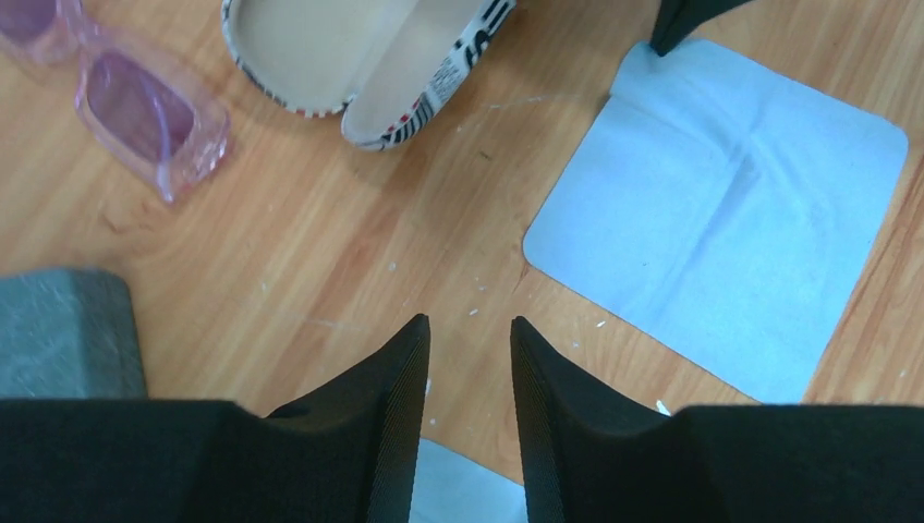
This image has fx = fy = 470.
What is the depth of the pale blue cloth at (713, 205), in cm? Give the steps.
Actual size: about 13.4 cm
Endpoints: (583, 141), (858, 278)
Size in the image = sqrt((858 - 583)^2 + (278 - 141)^2) = 307 px
Depth = focal length * actual size / size in the image = 470 * 13.4 / 307 = 20.5 cm
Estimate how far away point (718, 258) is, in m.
0.205
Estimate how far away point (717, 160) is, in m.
0.211
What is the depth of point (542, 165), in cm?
21.1
